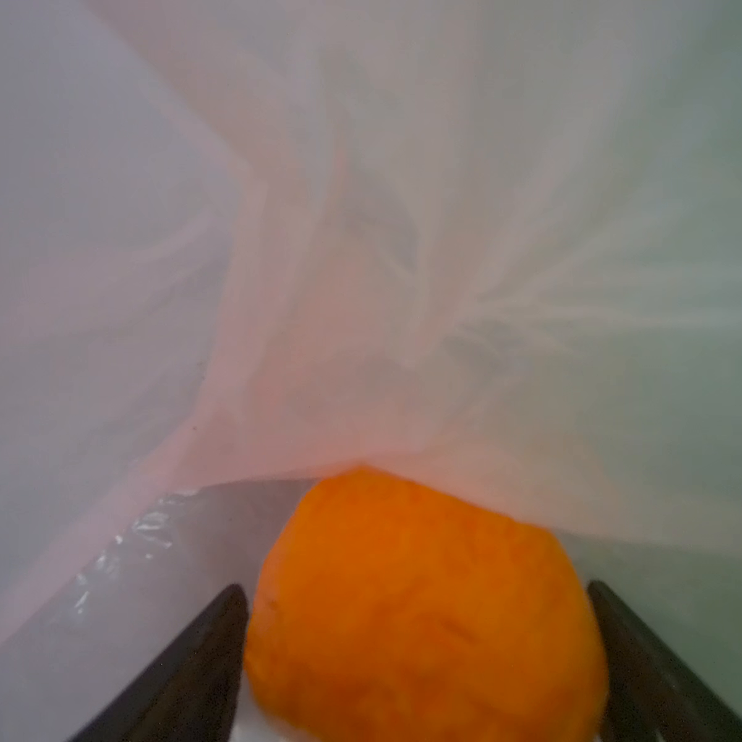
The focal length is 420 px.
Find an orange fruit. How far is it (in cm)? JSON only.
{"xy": [488, 622], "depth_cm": 7.4}
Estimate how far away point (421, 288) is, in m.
0.122
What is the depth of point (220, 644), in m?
0.080
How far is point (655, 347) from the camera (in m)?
0.114
